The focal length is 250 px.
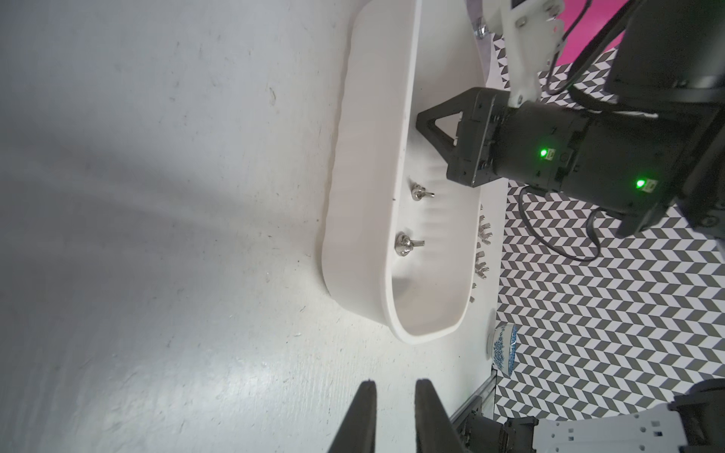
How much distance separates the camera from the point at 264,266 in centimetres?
14.3

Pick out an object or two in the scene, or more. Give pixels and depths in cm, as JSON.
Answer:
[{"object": "bench", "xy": [176, 234], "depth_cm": 10.9}, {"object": "wing nuts", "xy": [404, 245], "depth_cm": 25.8}, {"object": "storage box", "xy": [368, 156], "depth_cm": 15.2}]

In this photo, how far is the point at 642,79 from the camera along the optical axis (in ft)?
0.459

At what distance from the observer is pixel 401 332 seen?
149 millimetres

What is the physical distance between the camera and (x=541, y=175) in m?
0.189

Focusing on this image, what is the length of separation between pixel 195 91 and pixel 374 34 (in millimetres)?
113

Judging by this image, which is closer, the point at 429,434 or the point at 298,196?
the point at 429,434

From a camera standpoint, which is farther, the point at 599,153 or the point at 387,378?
the point at 387,378

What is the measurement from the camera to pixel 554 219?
2.314ft

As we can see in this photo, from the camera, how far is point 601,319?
2.007ft

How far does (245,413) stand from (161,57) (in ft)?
0.534

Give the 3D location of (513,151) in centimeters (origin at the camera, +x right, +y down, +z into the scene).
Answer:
(10.6, -6.3, 19.8)

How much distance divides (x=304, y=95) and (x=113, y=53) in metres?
0.086

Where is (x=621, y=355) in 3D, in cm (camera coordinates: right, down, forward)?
(55.9, 25.4, 58.0)

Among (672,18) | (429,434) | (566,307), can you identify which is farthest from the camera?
(566,307)

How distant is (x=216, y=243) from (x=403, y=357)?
222 mm

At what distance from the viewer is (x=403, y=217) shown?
0.261 meters

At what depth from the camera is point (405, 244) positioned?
0.259 m
